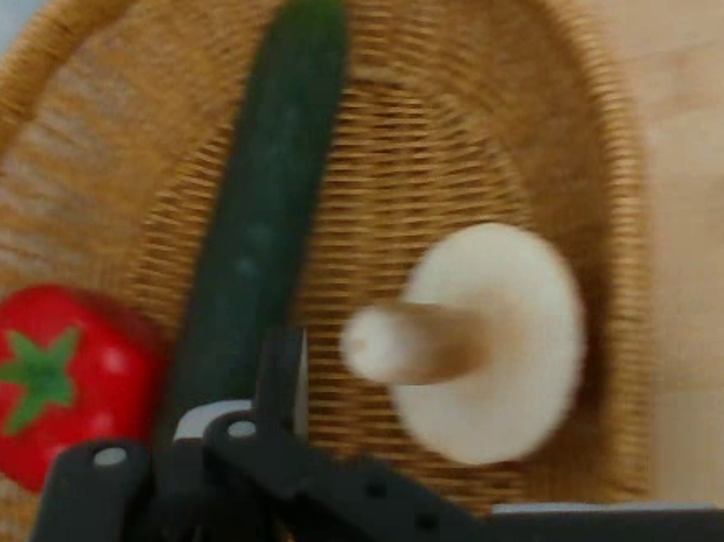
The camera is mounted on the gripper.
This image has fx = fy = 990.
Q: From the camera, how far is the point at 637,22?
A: 351 millimetres
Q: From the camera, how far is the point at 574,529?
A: 115 millimetres
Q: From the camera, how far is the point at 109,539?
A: 111 millimetres
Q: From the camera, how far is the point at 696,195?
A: 334 millimetres
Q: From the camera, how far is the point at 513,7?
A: 315 millimetres
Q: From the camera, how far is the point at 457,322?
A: 295 millimetres
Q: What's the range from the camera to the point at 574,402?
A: 299 millimetres
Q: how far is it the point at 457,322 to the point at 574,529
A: 181 millimetres
